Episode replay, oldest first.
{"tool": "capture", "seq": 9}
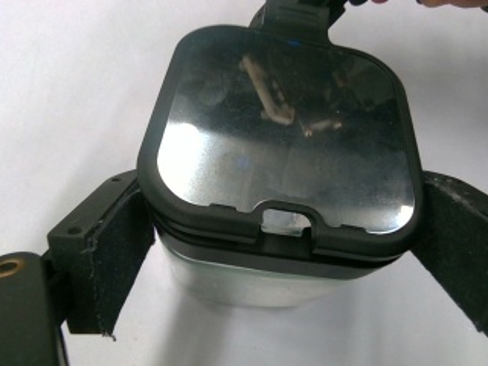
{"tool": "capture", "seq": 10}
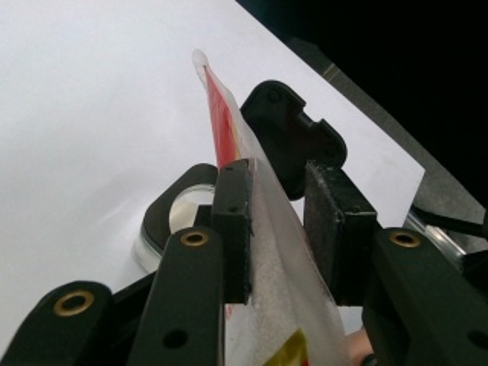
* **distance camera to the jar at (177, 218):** 239 millimeters
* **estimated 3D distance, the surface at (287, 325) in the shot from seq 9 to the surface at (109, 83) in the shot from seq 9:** 171 millimeters
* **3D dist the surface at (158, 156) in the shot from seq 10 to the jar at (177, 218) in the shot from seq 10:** 105 millimeters
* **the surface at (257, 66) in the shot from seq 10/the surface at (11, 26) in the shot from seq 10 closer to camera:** the surface at (11, 26) in the shot from seq 10
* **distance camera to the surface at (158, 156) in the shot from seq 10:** 324 millimeters
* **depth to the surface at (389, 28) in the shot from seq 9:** 255 millimeters
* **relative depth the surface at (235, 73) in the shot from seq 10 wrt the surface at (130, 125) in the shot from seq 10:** 80 millimeters
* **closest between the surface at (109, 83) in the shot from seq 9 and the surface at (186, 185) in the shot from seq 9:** the surface at (186, 185) in the shot from seq 9
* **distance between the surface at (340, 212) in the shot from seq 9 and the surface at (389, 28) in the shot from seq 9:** 241 millimeters
